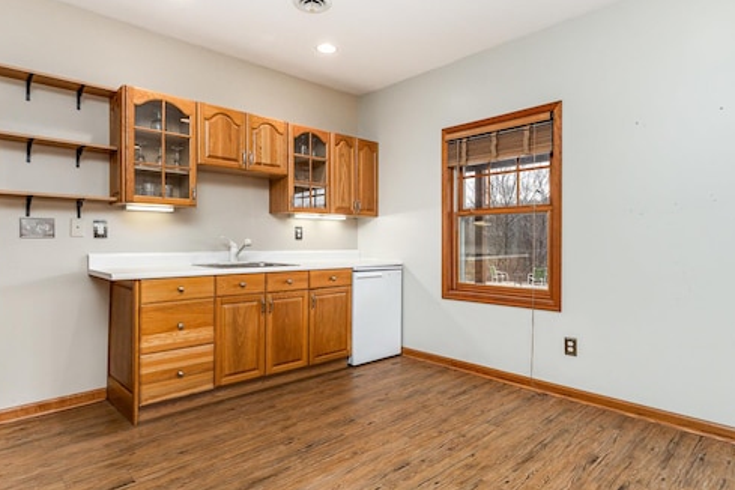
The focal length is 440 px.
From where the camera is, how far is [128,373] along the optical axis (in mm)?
2761

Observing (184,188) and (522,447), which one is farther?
(184,188)

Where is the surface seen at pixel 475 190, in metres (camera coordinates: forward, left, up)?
(3.81, -0.94, 0.47)

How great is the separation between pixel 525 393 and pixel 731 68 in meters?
2.38

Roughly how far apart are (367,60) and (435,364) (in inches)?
108

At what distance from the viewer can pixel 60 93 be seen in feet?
9.61

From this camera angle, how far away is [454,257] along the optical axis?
3.94 m

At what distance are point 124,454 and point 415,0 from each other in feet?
10.4

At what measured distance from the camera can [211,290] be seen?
298 cm

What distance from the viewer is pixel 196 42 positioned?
11.4 ft

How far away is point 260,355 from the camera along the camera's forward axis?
10.6ft

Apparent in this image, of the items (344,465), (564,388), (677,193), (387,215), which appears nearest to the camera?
(344,465)

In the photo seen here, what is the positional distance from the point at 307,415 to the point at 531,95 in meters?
2.81

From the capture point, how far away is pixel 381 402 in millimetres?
3052

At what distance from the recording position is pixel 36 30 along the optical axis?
282cm

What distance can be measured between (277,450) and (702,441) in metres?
2.36

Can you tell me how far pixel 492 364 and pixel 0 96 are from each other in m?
3.87

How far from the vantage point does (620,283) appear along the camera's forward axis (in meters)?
2.89

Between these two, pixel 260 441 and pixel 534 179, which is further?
pixel 534 179

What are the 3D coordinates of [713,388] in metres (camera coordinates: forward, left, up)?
(2.53, -2.00, -0.83)

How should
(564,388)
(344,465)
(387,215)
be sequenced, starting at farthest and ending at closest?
(387,215), (564,388), (344,465)

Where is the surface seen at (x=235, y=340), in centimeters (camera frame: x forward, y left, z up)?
(310, 93, -67)

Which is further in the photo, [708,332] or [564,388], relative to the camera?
[564,388]
